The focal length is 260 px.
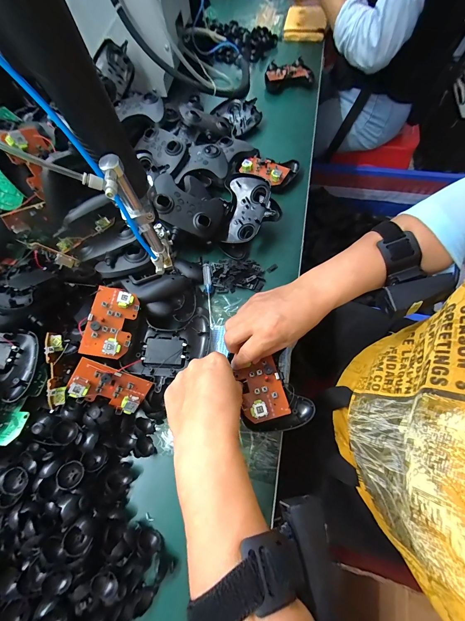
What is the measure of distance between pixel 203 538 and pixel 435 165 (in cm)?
212.4

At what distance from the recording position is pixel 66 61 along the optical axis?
0.522 feet

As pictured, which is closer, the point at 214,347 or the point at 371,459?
the point at 371,459

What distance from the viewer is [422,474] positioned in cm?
18.2

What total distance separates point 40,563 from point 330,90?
4.244 ft

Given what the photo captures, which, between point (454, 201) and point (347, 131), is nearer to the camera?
point (454, 201)

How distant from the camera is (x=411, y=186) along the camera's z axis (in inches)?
40.54

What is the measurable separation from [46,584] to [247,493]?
10.21 inches

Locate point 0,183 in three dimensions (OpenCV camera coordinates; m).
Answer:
(-0.324, -0.178, 0.362)

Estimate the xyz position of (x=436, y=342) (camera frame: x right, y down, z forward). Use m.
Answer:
(0.174, 0.027, 0.221)

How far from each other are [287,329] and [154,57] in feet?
2.198

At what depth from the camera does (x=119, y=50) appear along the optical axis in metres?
0.564

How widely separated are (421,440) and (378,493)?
4.10 inches

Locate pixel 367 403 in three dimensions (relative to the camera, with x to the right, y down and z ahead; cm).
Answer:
(16.9, 11.6, 32.4)

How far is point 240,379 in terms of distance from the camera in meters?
0.339

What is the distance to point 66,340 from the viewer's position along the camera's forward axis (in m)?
0.326

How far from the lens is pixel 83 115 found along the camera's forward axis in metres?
0.180

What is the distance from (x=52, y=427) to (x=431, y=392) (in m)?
0.405

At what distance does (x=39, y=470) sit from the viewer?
299mm

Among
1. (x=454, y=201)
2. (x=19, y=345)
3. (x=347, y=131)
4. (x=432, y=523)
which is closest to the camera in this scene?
(x=432, y=523)

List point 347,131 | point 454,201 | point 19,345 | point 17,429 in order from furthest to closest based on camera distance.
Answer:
1. point 347,131
2. point 19,345
3. point 17,429
4. point 454,201

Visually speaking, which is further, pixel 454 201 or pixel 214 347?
pixel 214 347

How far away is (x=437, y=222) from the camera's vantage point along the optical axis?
0.272 meters
